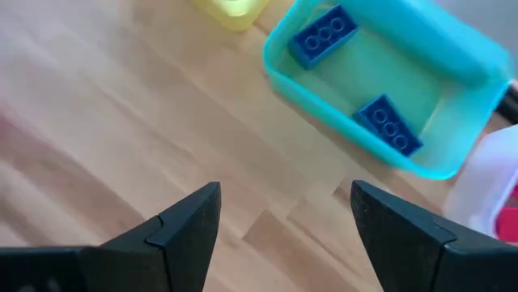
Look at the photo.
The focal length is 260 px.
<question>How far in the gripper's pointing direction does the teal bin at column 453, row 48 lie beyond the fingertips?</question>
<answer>16.4 cm.</answer>
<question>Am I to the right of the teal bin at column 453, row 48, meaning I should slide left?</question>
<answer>No.</answer>
